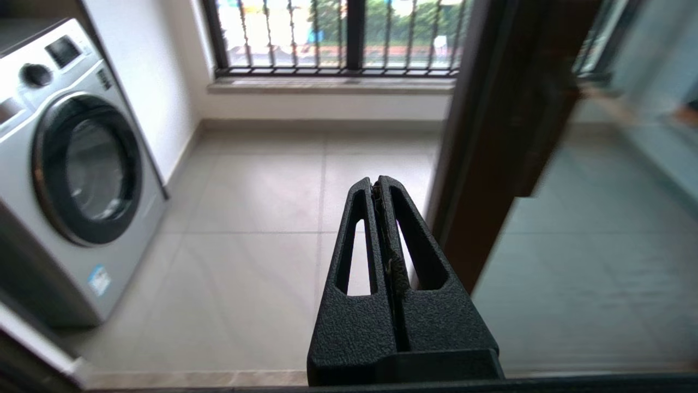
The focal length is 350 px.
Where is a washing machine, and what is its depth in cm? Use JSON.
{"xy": [80, 189], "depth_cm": 111.8}
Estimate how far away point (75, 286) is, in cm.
110.7
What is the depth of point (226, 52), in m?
2.04
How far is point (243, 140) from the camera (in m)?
2.07
